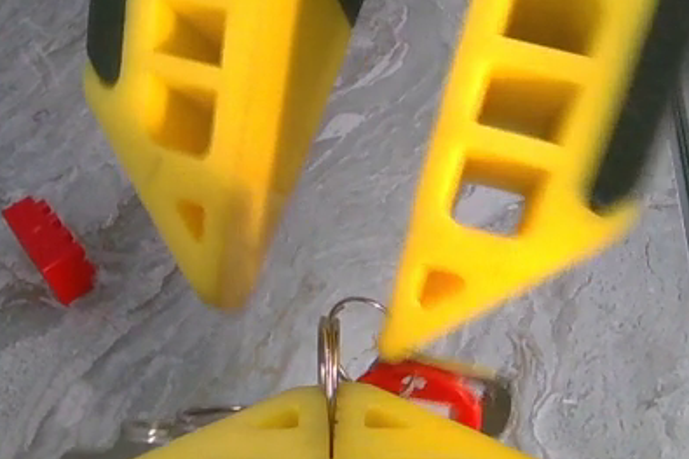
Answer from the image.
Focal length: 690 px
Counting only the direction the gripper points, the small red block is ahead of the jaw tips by 24.0 centimeters.
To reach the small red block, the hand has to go left.
